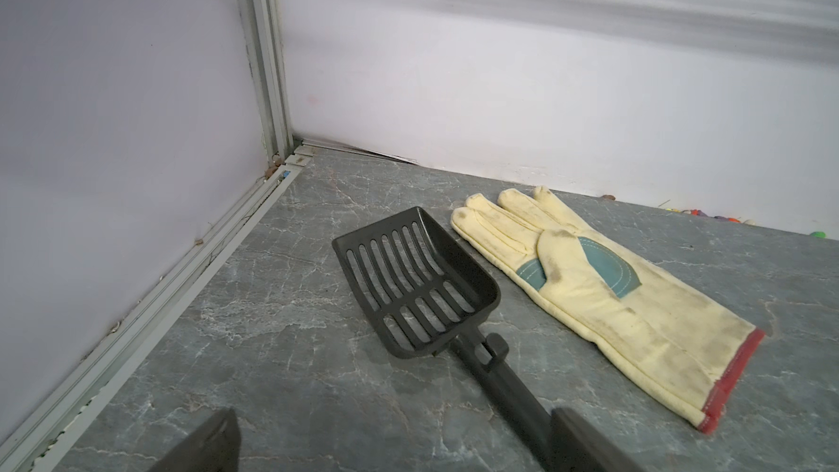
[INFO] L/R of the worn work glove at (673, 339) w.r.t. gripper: Right
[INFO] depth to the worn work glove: 24.5 cm
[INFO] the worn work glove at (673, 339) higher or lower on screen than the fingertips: Higher
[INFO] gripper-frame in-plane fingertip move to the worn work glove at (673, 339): Right 21.9 cm, then down 8.5 cm
